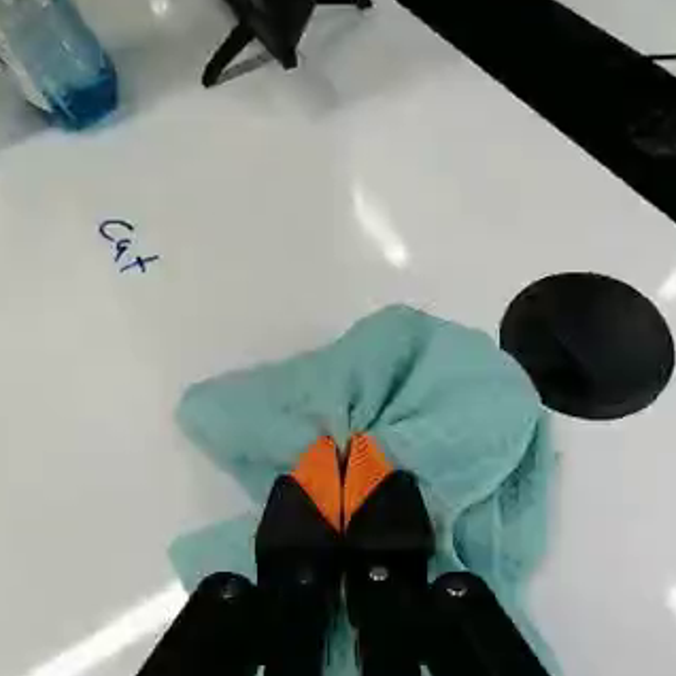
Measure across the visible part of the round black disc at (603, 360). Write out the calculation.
Physical span: about 8.8 cm
Edge pixels: (541, 279), (641, 409)
Apparent span = sqrt((641 - 541)^2 + (409 - 279)^2) = 164 px
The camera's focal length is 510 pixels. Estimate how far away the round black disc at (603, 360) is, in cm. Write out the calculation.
Depth = focal length * physical span / apparent span = 510 * 8.8 / 164 = 27.4 cm
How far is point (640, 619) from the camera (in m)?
0.216
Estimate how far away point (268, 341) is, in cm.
30.3
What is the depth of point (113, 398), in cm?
29.9
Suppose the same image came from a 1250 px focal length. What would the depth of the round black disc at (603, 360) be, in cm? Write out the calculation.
Depth = focal length * physical span / apparent span = 1250 * 8.8 / 164 = 67.1 cm
